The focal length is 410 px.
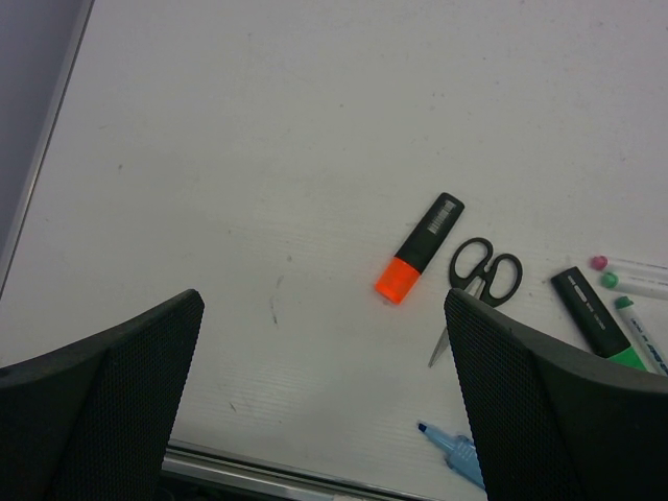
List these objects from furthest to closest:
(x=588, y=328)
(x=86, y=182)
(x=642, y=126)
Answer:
1. (x=86, y=182)
2. (x=642, y=126)
3. (x=588, y=328)

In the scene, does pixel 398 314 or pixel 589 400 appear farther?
pixel 398 314

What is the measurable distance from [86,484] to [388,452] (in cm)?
28.3

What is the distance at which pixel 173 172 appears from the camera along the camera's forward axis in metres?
0.39

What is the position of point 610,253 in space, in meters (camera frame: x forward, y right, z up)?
(0.342, 0.229, 0.000)

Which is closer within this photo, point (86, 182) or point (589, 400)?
point (589, 400)

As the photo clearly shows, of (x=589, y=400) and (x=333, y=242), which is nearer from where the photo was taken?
(x=589, y=400)

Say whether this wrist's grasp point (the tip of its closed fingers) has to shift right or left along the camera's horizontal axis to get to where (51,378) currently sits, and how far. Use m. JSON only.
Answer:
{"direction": "left", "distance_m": 0.047}

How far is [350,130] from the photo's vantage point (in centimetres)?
38.0

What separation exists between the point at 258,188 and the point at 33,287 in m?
0.23

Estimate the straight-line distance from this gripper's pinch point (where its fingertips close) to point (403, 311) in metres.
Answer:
0.21

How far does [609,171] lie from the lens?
1.165 ft

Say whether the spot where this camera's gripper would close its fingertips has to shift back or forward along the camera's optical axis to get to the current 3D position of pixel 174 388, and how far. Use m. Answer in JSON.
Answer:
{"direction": "back", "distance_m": 0.020}

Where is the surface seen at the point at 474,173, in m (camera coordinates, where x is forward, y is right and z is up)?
(0.364, 0.120, 0.072)

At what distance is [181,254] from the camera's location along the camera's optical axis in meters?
0.37

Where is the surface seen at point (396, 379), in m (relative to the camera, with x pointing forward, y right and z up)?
(0.337, 0.046, -0.104)

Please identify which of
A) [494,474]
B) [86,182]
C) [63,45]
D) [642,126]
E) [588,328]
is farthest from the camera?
[63,45]

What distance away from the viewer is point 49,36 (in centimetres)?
43.1

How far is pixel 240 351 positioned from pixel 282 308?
5.1 centimetres

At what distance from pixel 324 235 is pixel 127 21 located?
31.5 centimetres

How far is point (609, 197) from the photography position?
35.1cm

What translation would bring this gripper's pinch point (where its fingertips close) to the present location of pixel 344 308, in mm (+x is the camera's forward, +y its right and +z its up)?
(202, 12, -23)

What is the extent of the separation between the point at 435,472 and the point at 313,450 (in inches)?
3.90

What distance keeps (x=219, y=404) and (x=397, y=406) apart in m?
0.15

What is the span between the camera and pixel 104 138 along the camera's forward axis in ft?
1.31

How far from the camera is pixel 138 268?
1.218 ft

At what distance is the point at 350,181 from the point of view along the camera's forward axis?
37.1 centimetres
